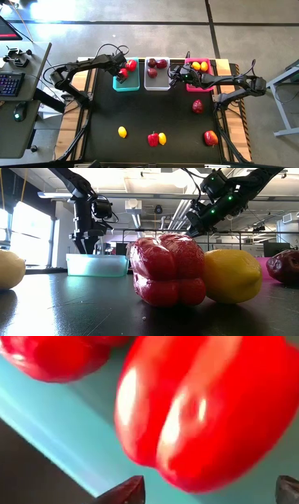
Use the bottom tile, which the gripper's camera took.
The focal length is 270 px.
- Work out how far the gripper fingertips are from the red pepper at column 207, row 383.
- approx 43 millimetres
